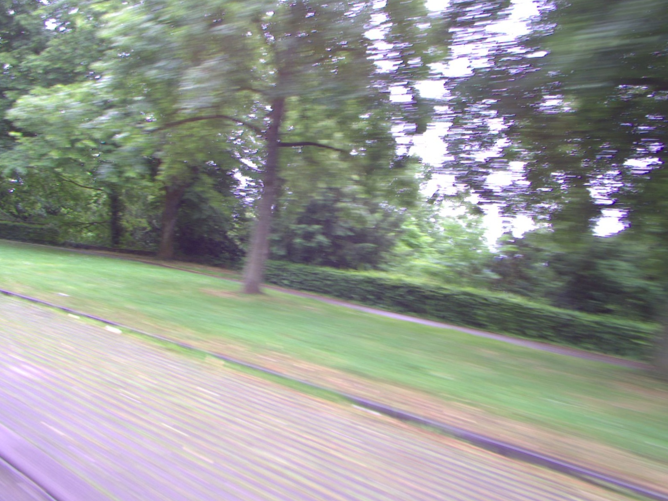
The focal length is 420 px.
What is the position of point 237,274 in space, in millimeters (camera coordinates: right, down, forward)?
(-5498, 1314, 23636)

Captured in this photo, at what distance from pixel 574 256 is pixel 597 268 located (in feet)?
3.02

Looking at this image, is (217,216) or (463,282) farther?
(217,216)

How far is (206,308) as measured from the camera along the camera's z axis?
8080 mm

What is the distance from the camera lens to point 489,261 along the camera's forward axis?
18.6m

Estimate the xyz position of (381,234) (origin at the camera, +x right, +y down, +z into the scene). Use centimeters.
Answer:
(210, -70, 1901)

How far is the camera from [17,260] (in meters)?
12.9

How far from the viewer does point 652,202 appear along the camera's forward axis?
31.0ft

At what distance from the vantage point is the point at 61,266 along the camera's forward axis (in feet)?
40.4

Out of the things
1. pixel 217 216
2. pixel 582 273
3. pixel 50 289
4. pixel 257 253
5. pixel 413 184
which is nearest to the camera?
pixel 50 289

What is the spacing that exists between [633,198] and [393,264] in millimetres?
9729

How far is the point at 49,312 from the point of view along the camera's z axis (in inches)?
269

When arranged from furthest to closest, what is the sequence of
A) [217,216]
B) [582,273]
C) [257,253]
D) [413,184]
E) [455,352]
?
1. [217,216]
2. [582,273]
3. [413,184]
4. [257,253]
5. [455,352]

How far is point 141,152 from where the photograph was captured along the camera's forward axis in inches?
382

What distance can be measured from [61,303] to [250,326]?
3.44 m

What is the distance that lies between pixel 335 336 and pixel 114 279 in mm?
6859

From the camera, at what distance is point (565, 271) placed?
14152 mm

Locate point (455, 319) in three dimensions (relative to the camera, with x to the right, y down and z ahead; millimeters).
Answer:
(4324, 2394, 15069)

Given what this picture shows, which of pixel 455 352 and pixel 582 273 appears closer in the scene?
pixel 455 352

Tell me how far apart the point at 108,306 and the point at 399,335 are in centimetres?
532

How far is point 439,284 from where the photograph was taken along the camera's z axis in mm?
15514

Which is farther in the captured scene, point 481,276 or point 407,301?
point 481,276

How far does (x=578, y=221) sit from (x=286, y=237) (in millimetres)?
12134
